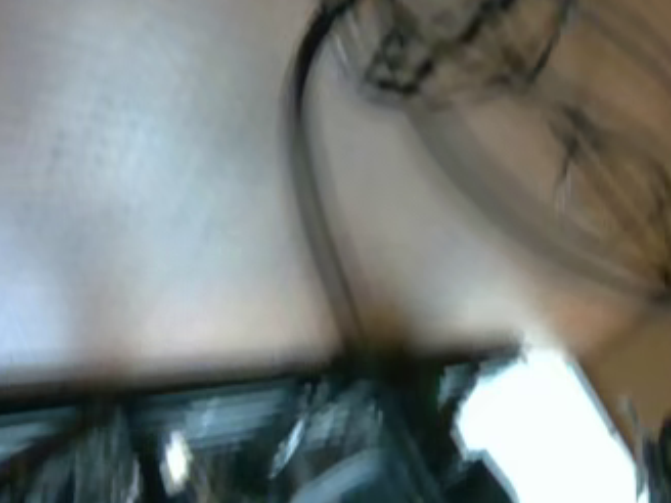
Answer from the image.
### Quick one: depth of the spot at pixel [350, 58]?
The spot at pixel [350, 58] sits 0.245 m from the camera.

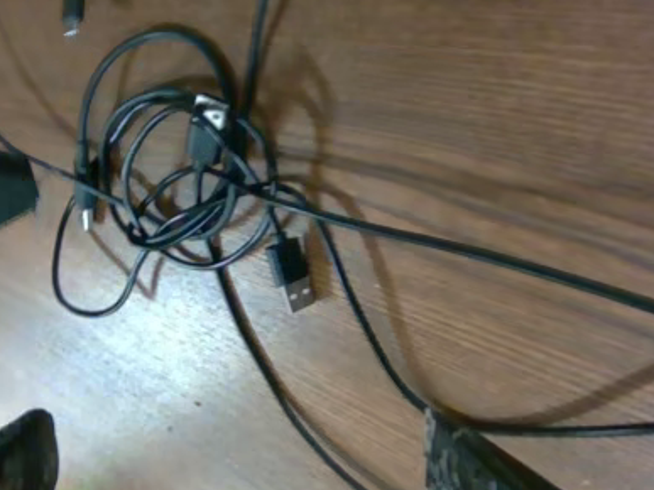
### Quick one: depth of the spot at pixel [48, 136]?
The spot at pixel [48, 136] sits 0.302 m from the camera.

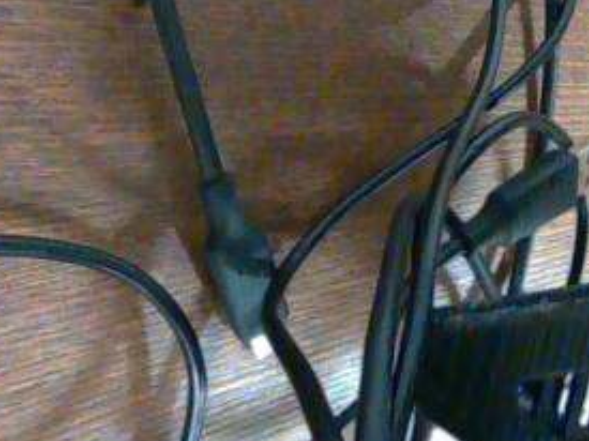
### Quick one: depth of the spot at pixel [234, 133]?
The spot at pixel [234, 133] sits 0.142 m from the camera.

